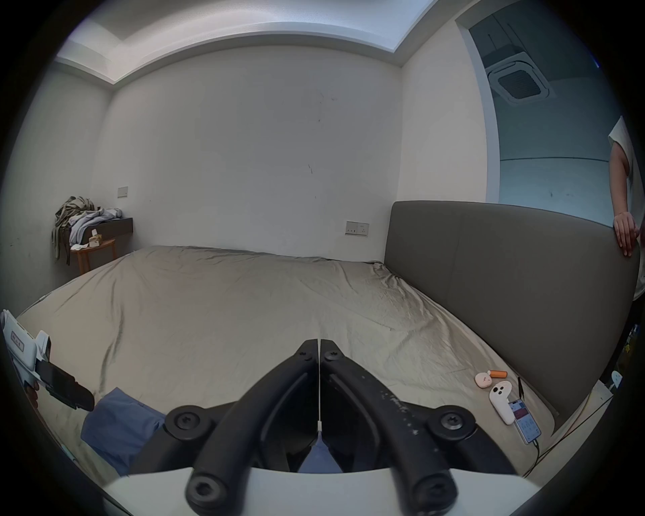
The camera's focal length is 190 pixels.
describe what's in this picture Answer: A black gripper points over a bed with a beige sheet and grey headboard, with blue cloth and a few small items on the bed, a pile of clothes in the far left corner, and a person partly visible at the right edge.
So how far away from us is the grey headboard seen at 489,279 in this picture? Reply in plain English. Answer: 507 mm from the camera.
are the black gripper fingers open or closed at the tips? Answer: The tips are closed, or very nearly touching.
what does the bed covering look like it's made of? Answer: Wrinkled woven fabric
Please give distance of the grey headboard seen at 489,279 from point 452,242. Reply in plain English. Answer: They're about 263 mm apart.
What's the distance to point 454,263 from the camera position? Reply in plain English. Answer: It's roughly 702 mm from the lens.
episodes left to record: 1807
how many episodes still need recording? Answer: There are 1807 episodes left to record.
